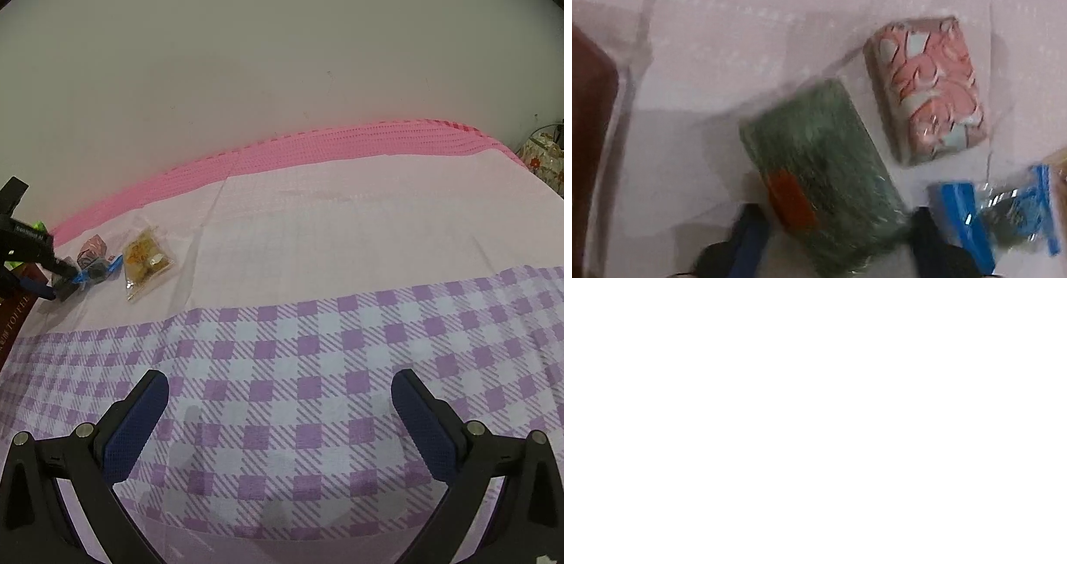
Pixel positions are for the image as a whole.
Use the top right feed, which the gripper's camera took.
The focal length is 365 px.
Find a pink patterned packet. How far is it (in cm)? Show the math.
Position in the image: (925, 89)
Opposite edges: (907, 20), (946, 156)
Span in the image = √((946 - 907)² + (156 - 20)²) = 141 px
True span ≈ 4.9 cm
Depth = focal length × true span / span in the image = 365 × 4.9 / 141 = 12.7 cm
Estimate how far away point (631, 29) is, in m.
0.123
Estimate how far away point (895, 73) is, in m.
0.121
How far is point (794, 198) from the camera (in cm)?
10.6
